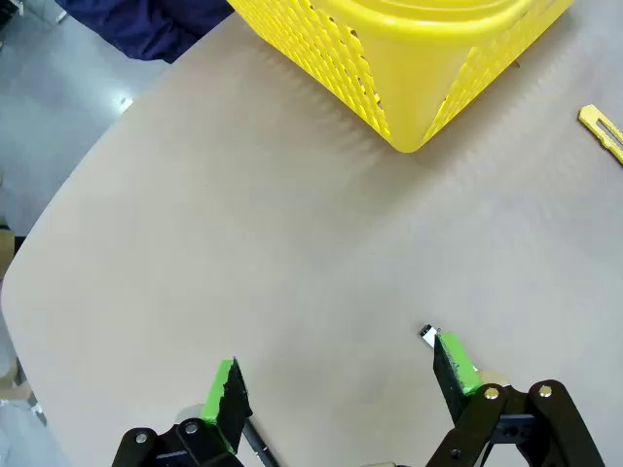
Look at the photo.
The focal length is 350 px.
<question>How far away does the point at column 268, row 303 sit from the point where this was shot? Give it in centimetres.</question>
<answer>Its depth is about 25.5 cm.</answer>
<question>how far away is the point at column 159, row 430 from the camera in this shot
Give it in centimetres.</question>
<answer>Roughly 25.8 cm from the viewpoint.</answer>
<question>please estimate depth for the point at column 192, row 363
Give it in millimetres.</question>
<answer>Its depth is about 261 mm.</answer>
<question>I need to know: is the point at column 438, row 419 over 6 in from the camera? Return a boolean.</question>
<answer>true</answer>
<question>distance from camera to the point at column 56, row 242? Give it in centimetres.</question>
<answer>30.9 cm, roughly.</answer>
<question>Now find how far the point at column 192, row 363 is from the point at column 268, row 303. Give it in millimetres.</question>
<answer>Roughly 83 mm.</answer>
